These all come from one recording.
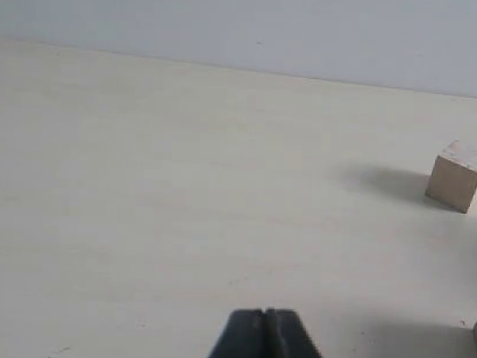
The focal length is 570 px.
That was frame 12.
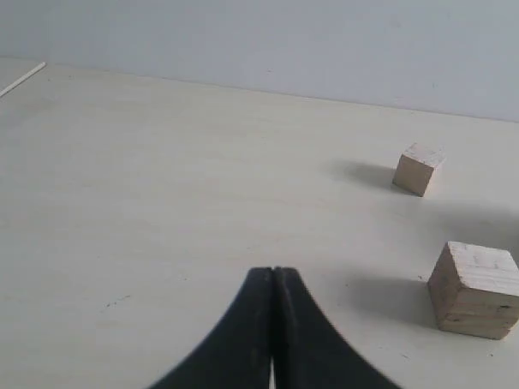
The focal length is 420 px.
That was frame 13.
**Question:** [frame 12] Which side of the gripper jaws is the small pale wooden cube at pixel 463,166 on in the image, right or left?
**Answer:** right

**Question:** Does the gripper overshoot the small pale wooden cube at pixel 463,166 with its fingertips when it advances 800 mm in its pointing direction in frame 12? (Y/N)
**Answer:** Y

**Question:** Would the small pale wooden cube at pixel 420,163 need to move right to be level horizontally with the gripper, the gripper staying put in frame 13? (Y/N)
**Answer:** N

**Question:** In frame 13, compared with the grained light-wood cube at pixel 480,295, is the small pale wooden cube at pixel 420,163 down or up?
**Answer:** up

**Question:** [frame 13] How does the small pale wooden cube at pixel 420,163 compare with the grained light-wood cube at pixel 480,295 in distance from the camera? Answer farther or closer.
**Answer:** farther

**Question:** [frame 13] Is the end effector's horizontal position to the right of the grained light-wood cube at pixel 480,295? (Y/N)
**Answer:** N

